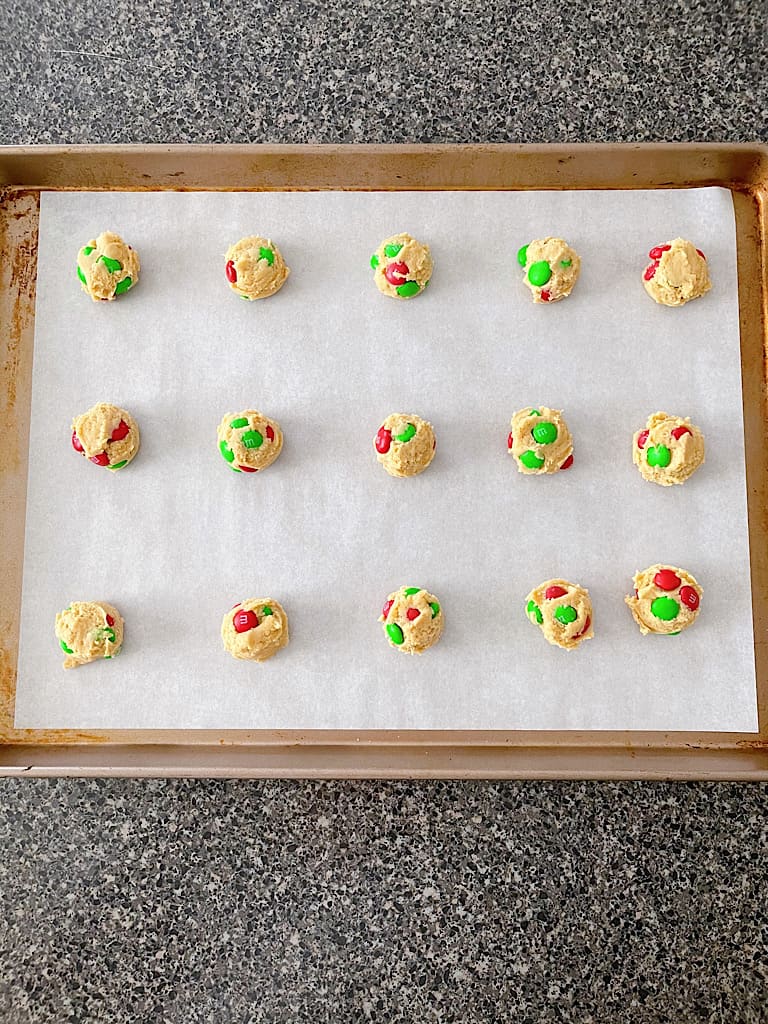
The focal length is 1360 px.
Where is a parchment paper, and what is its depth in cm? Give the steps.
Pixel: (344, 491)
Edge pixels: (32, 465), (743, 470)
Span in the image = sqrt((743 - 32)**2 + (470 - 465)**2) = 711 px
Real span ~ 40.9 cm
Distance = focal length * real span / span in the image = 1360 * 40.9 / 711 = 78.2 cm
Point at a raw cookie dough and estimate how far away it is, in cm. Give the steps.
Pixel: (665, 600)
Edge pixels: (628, 604), (702, 592)
Span in the image = sqrt((702 - 628)**2 + (604 - 592)**2) = 75 px
Real span ~ 4.2 cm
Distance = focal length * real span / span in the image = 1360 * 4.2 / 75 = 76.2 cm
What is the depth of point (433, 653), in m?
0.77
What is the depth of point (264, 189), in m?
0.80
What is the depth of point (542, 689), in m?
0.76
